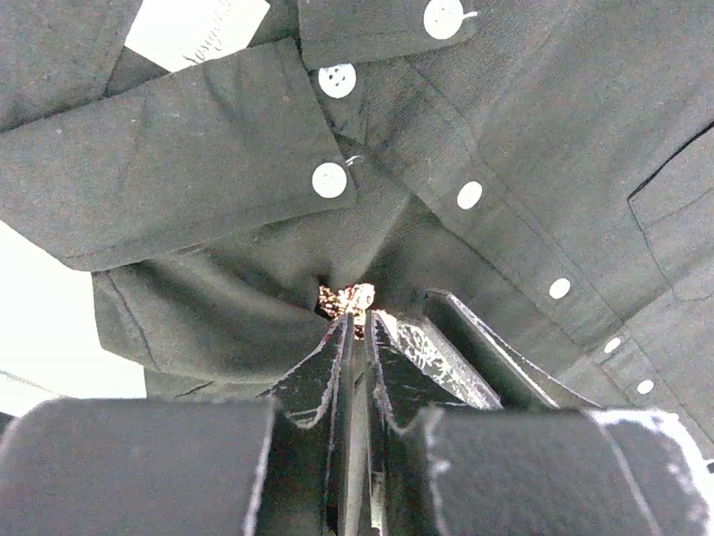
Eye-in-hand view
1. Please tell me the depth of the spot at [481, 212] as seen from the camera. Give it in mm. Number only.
184
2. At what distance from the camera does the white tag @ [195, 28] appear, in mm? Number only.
116
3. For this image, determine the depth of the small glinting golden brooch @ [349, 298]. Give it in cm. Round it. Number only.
19
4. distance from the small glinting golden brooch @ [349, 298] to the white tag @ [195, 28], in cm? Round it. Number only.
11
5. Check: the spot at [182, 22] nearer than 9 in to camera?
Yes.
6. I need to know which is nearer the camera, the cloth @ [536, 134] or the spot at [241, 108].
spot at [241, 108]
